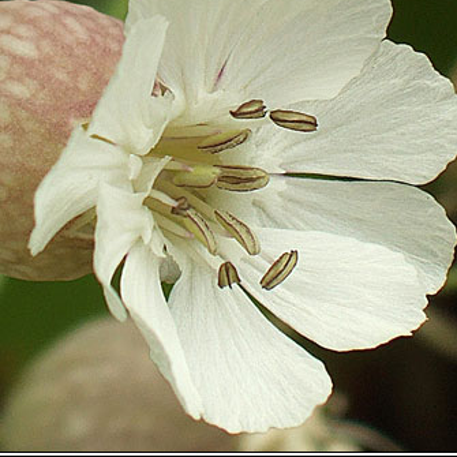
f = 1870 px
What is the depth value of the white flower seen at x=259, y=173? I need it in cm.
I'd estimate 8.1 centimeters.
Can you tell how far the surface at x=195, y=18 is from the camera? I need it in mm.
Depth: 79 millimeters.
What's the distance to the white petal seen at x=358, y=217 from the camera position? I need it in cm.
Estimated at 8.4 centimeters.
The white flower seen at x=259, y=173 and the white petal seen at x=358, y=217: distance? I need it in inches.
About 0.2 inches, straight-line.
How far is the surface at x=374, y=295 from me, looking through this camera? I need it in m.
It's about 0.081 meters away.
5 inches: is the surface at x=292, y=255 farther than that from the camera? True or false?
False.
